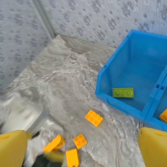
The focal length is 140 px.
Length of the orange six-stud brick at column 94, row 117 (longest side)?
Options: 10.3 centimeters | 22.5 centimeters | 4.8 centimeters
4.8 centimeters
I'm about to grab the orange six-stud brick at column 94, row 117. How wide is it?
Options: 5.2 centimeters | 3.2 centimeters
3.2 centimeters
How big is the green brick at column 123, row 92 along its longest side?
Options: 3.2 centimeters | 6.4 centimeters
6.4 centimeters
